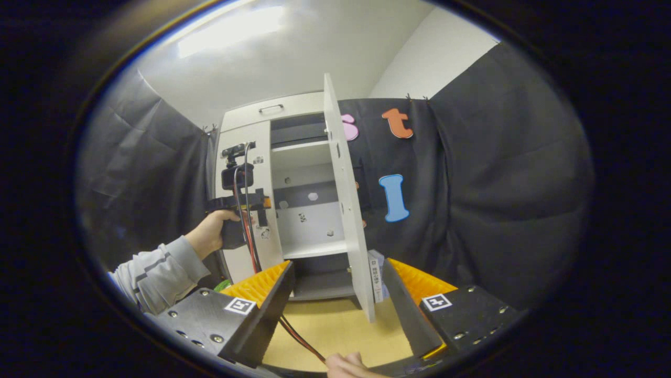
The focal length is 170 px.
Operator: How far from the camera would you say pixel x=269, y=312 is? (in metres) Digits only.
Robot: 0.076
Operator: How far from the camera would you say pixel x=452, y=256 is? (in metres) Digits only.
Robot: 0.888
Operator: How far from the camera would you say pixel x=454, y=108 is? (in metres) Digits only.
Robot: 0.830
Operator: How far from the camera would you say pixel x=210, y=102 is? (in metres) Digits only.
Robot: 1.455
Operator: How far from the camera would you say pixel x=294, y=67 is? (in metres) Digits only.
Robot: 1.446
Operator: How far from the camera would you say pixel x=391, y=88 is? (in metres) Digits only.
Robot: 1.630
